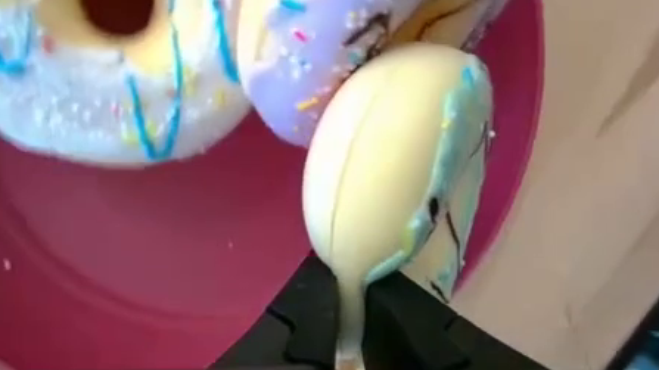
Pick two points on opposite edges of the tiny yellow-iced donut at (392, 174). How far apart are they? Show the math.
True span ≈ 6.3 cm
Opposite edges: (353, 356), (423, 43)
Span in the image = sqrt((423 - 353)^2 + (356 - 43)^2) = 321 px
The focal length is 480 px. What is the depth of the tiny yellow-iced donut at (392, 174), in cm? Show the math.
Depth = focal length * true span / span in the image = 480 * 6.3 / 321 = 9.4 cm
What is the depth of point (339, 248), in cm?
9.0
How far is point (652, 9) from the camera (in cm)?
20.3
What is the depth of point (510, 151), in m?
0.166
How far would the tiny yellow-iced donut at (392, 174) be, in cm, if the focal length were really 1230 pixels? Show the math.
Depth = focal length * true span / span in the image = 1230 * 6.3 / 321 = 24.1 cm
